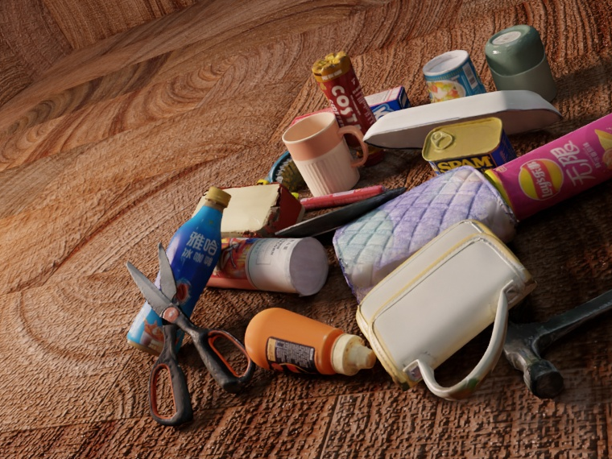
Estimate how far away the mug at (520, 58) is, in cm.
108.8
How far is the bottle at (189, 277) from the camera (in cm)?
92.3
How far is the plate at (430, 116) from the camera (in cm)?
98.9
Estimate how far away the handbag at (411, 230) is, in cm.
83.9
